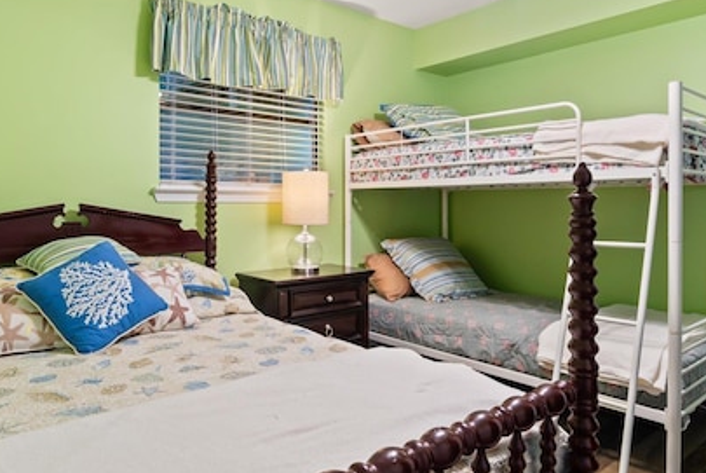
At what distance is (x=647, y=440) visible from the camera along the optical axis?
2.54 meters

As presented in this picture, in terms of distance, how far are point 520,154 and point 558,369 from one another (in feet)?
3.40

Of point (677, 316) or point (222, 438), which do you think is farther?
point (677, 316)

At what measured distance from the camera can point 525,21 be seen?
3236mm

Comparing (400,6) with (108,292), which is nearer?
(108,292)

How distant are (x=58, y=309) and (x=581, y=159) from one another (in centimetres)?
218

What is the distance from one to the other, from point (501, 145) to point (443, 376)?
63.0 inches

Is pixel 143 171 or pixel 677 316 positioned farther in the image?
pixel 143 171

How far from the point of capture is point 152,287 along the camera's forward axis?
2071 millimetres

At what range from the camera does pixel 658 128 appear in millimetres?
2132

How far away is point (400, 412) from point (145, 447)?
52cm

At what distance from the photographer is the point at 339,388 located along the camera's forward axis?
1.31 m

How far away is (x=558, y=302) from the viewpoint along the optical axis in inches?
127

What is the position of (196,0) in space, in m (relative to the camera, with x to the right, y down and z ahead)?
(-0.87, -1.32, 2.84)

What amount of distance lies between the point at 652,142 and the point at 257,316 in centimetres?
180

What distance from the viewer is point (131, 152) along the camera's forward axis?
269 centimetres

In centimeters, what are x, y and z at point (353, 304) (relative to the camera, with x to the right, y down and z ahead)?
(0, 39, 304)

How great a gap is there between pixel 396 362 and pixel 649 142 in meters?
1.47

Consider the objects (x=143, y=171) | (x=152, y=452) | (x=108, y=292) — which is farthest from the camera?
(x=143, y=171)

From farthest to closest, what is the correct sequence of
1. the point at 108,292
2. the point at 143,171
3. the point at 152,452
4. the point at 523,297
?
the point at 523,297 → the point at 143,171 → the point at 108,292 → the point at 152,452

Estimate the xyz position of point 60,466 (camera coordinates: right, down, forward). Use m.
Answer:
(-0.51, 0.40, 0.93)

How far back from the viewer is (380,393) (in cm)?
127

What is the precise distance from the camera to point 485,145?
272cm
